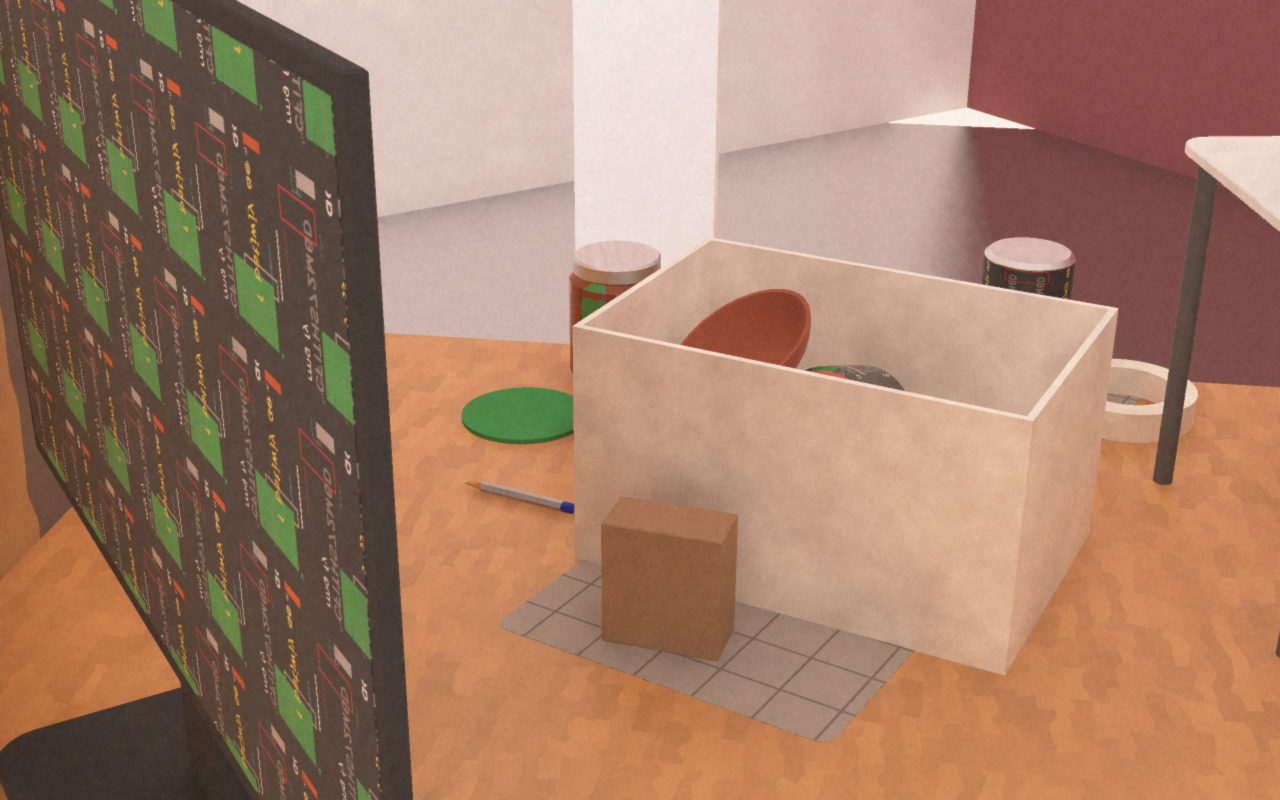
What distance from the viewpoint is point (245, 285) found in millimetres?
604

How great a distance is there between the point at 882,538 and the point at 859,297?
0.229 m

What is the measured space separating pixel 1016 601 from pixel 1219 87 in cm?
437.3

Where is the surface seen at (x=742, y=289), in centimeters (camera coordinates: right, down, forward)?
(7.5, -8.1, 124.4)

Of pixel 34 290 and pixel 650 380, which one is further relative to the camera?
pixel 650 380

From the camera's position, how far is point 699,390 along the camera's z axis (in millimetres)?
1057

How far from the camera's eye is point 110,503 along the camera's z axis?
35.90 inches

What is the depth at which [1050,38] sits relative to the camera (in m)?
5.503

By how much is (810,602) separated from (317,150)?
638 mm

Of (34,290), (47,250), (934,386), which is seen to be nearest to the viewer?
(47,250)

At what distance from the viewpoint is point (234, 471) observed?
0.671 meters

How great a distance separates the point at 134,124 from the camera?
2.278ft

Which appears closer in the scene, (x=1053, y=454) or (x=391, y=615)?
(x=391, y=615)

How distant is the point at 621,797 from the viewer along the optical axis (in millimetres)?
919

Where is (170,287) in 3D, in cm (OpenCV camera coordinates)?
(-19.3, -4.6, 69.9)

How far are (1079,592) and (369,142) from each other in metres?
0.755

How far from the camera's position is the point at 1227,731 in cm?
97.7

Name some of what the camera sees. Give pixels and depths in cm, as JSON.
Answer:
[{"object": "pencil", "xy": [523, 496], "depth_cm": 122.5}, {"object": "box", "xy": [668, 577], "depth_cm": 102.6}]
